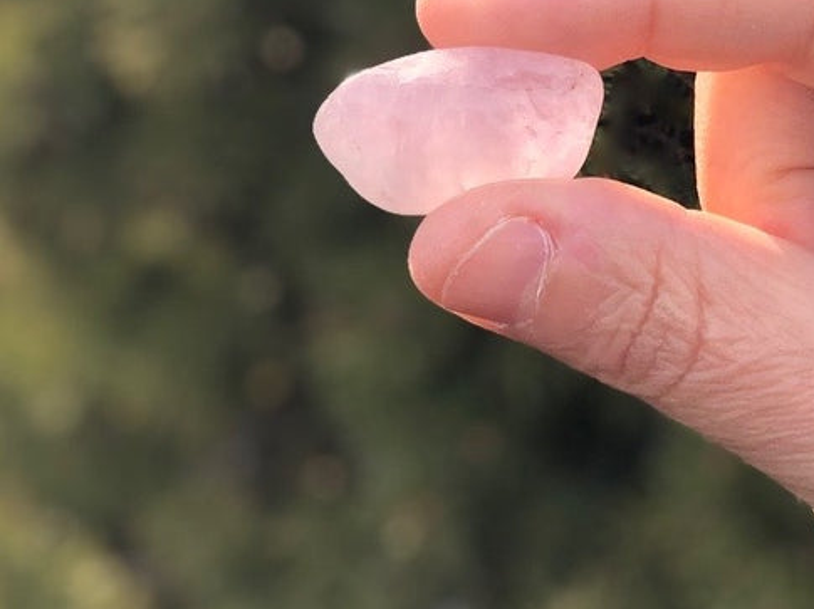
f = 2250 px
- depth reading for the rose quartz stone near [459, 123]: 22 cm
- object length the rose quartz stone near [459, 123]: 3 cm
